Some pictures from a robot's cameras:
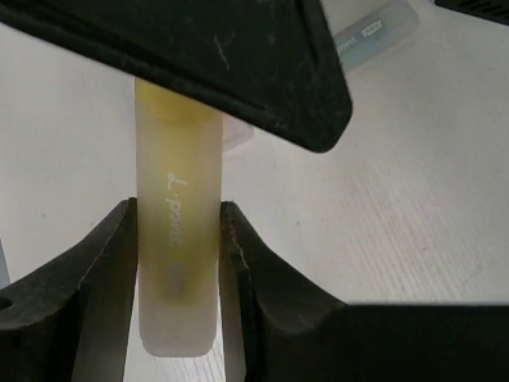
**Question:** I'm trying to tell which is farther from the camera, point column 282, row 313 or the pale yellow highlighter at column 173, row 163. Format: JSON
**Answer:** {"result": "pale yellow highlighter at column 173, row 163"}

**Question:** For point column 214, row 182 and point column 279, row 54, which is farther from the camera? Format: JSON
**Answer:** {"result": "point column 214, row 182"}

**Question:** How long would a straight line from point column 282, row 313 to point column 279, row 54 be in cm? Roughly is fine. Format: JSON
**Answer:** {"result_cm": 5}

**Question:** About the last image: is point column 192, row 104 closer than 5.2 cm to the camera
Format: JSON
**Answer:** {"result": false}

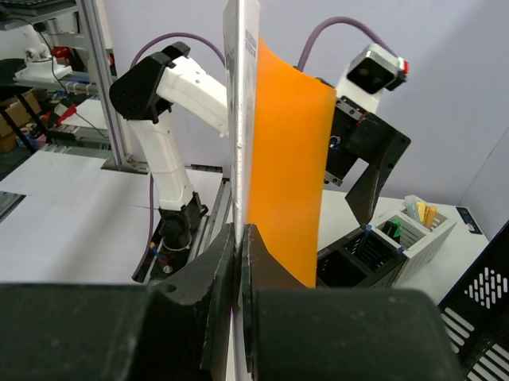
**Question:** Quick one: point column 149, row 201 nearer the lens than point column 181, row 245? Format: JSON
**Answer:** {"result": false}

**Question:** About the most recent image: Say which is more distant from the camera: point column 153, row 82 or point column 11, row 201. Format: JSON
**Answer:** {"result": "point column 11, row 201"}

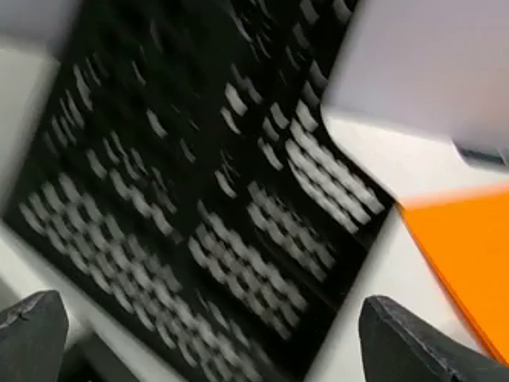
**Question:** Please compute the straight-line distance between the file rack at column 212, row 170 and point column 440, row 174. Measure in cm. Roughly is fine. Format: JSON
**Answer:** {"result_cm": 56}

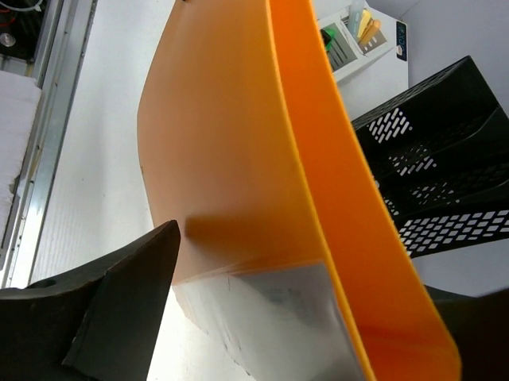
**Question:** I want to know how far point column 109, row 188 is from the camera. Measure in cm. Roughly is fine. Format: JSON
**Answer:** {"result_cm": 48}

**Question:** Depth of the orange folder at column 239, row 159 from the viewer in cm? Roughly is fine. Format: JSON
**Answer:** {"result_cm": 10}

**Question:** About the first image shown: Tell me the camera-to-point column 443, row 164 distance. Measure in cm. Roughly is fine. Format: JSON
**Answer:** {"result_cm": 30}

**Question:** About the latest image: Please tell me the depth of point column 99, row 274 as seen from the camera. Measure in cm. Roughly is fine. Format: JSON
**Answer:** {"result_cm": 8}

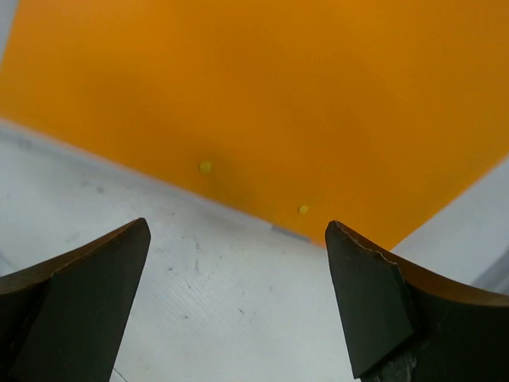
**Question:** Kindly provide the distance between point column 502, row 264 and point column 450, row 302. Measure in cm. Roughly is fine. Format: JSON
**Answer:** {"result_cm": 40}

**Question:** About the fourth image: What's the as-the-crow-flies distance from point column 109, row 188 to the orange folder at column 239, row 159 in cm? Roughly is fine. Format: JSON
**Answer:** {"result_cm": 44}

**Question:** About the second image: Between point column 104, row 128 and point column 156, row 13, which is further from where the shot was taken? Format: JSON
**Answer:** {"result": "point column 104, row 128"}

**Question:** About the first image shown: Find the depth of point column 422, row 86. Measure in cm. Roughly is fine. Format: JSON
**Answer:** {"result_cm": 31}

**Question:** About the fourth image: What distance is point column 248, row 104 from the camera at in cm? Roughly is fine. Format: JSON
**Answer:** {"result_cm": 9}

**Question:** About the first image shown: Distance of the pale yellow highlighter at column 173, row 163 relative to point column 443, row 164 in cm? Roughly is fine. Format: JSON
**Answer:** {"result_cm": 21}

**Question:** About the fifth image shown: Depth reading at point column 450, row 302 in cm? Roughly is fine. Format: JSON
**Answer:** {"result_cm": 6}

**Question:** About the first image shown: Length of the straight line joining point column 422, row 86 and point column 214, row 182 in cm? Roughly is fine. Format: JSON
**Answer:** {"result_cm": 21}

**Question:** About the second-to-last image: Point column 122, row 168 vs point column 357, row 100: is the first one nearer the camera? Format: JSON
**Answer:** {"result": true}

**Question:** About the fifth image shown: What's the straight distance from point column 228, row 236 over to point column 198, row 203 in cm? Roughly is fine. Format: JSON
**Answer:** {"result_cm": 4}

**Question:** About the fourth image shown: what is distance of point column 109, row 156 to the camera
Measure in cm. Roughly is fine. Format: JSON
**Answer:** {"result_cm": 48}

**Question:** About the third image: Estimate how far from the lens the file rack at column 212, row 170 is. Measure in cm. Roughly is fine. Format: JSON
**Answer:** {"result_cm": 34}

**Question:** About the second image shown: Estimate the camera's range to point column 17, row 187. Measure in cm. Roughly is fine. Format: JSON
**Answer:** {"result_cm": 86}

